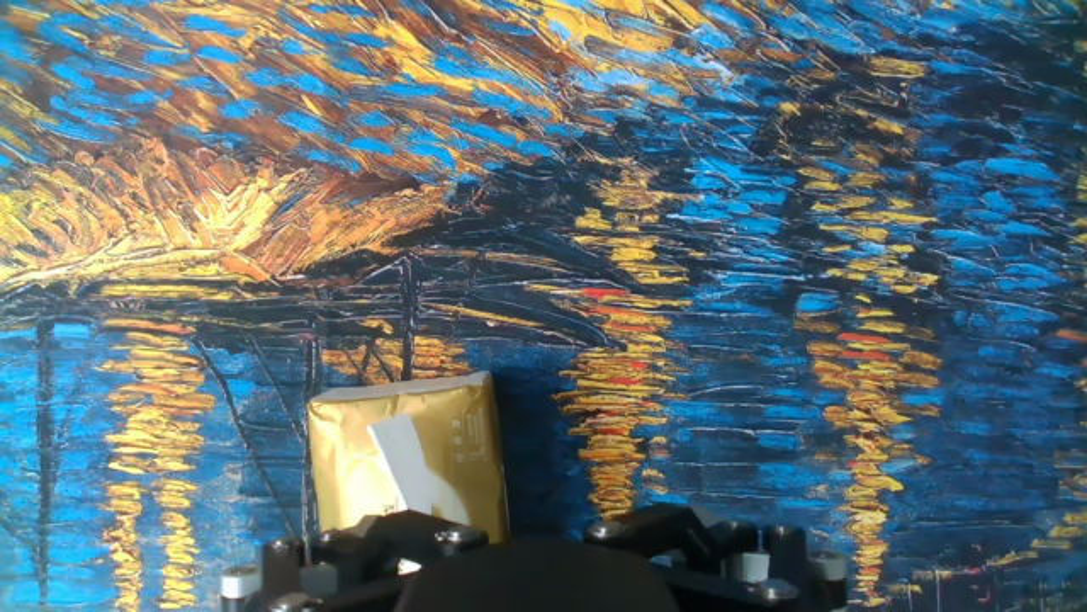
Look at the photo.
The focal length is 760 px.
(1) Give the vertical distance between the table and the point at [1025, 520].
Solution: 0.0 centimeters.
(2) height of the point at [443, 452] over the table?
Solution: 6.1 centimeters.
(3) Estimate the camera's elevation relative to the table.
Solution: 42.4 centimeters.
